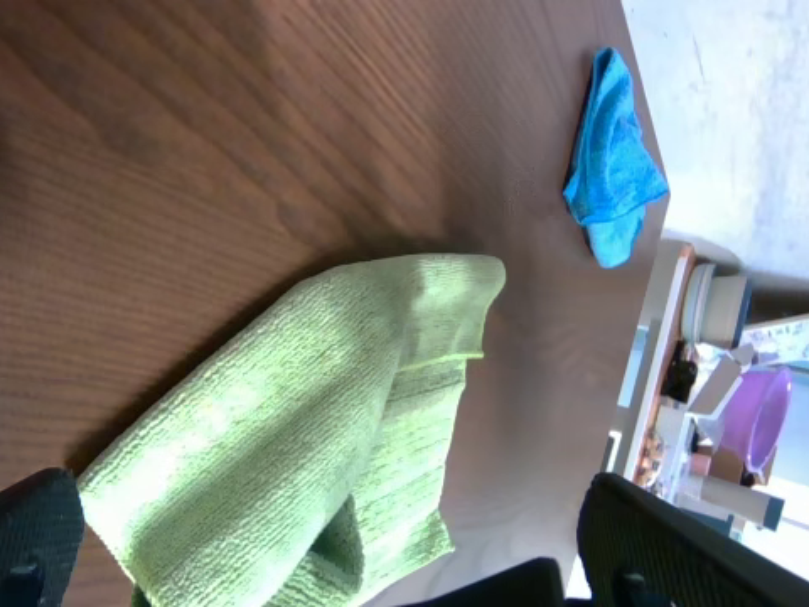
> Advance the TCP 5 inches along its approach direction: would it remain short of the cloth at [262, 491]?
nope
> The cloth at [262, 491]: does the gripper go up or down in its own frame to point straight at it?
The gripper should go down.
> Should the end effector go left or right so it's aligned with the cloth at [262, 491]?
Easy: left.
